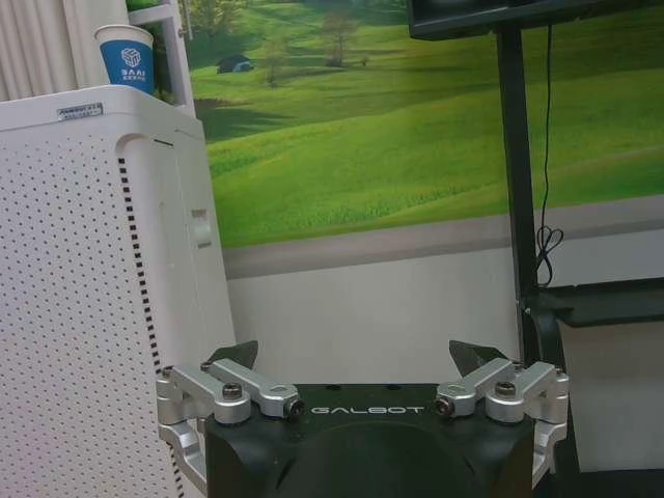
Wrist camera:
Prompt: Report the depth value at the surface at (x=24, y=154). In cm, please.
Response: Looks like 59.7 cm.

Prompt: Report the depth value at the surface at (x=425, y=267). In cm, please.
Response: Looks like 105.2 cm.

Prompt: Report the depth value at the surface at (x=520, y=113). In cm, please.
Response: Looks like 86.5 cm.

